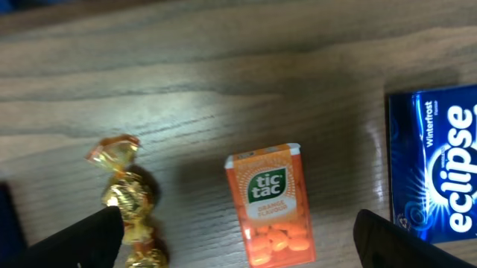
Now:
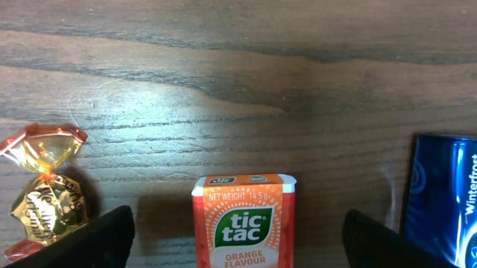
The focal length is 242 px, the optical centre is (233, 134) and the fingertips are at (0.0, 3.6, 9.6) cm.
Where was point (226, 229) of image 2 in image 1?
[255, 189]
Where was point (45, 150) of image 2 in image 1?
[116, 155]
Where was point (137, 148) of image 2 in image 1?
[177, 143]
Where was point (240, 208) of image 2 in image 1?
[262, 172]
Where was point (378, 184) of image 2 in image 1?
[366, 138]
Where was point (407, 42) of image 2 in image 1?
[368, 24]
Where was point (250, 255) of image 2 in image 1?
[275, 205]
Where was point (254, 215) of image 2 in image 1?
[273, 175]
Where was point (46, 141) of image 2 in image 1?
[114, 149]
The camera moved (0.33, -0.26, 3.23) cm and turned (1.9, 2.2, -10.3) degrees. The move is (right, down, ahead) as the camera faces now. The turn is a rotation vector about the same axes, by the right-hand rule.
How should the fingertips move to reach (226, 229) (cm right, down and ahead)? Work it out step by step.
Match in image 1: (255, 189)
Lens distortion: small
Without the rotation = (255, 189) rotated by (-1.9, -2.2, 10.3) degrees = (235, 200)
Disparity in y = 200 - 229 = -29 px
Pixels from centre = 200 - 134 = 66 px
Depth = (focal length * move down - pixels from centre * move ahead) / disparity = (242 * (-0.26) - 66 * 3.23) / (-29) = (-62.92 - 213.18) / (-29) = -276.1 / (-29) = 9.5 cm
Right of the camera = (x - centre x) * depth / focal length = (226 - 233) * 9.5 / 242 = -0.3 cm
Down from the camera = (y - centre y) * depth / focal length = (229 - 134) * 9.5 / 242 = 3.7 cm
From the fingertips = (right, down, depth) - fingertips = (-0.3, 3.7, 9.5) - (0.0, 3.6, 9.6) = (-0.3, 0.1, -0.1) cm
Between the fingers? yes
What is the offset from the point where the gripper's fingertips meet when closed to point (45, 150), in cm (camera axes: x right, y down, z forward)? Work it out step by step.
Match in image 1: (116, 155)
Lens distortion: small
Without the rotation = (116, 155) rotated by (-1.9, -2.2, 10.3) degrees = (101, 141)
Disparity in x = 101 - 45 = 56 px
Pixels from centre = 101 - 233 = -132 px
Depth = (focal length * move right - pixels from centre * move ahead) / disparity = (242 * 0.33 - (-132) * 3.23) / 56 = (79.86 - (-426.36)) / 56 = 506.22 / 56 = 9.0 cm
Right of the camera = (x - centre x) * depth / focal length = (45 - 233) * 9.0 / 242 = -7.0 cm
Down from the camera = (y - centre y) * depth / focal length = (150 - 134) * 9.0 / 242 = 0.6 cm
From the fingertips = (right, down, depth) - fingertips = (-7.0, 0.6, 9.0) - (0.0, 3.6, 9.6) = (-7.0, -3.0, -0.6) cm
Between the fingers? no
